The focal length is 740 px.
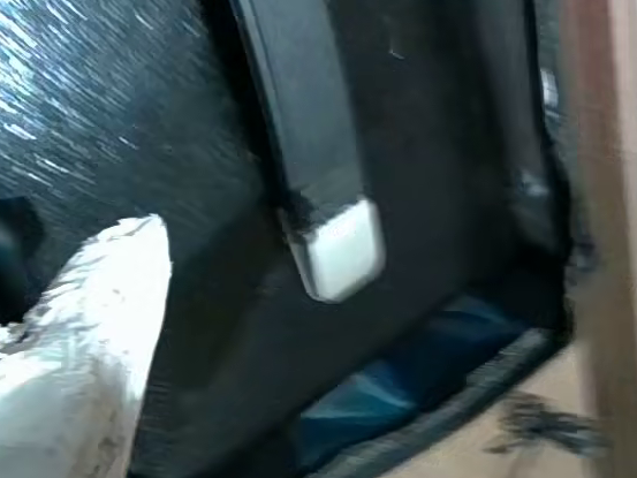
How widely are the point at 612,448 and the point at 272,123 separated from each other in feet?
1.735

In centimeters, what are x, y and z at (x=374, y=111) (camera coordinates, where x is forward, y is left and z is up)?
(25.2, -1.9, 4.3)

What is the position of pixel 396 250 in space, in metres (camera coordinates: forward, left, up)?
(0.266, -0.029, -0.004)

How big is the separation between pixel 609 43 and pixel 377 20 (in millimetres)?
276

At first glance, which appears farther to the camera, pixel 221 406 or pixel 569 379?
pixel 569 379

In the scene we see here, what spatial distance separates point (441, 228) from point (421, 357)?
0.049 m

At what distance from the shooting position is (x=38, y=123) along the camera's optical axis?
0.641ft

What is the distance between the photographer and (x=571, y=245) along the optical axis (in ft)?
0.950

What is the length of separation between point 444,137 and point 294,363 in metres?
0.099

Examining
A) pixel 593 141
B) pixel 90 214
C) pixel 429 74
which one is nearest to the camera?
pixel 90 214

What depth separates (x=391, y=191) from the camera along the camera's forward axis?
260 mm

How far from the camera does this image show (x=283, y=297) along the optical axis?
0.244 meters

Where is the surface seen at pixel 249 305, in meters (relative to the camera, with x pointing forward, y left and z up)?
(0.236, 0.022, -0.022)

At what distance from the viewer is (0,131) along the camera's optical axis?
0.629 ft

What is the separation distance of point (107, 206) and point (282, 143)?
0.053 metres

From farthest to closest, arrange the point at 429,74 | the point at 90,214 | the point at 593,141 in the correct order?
1. the point at 593,141
2. the point at 429,74
3. the point at 90,214

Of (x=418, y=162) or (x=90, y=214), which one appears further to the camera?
(x=418, y=162)

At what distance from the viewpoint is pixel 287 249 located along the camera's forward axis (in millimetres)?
241

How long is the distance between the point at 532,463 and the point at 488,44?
42.2cm

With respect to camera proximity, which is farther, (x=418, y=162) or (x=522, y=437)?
(x=522, y=437)

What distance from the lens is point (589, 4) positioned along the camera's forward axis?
464 mm

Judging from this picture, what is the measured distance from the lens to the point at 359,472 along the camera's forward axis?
24.7 centimetres

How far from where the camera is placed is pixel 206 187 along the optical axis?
0.727 feet
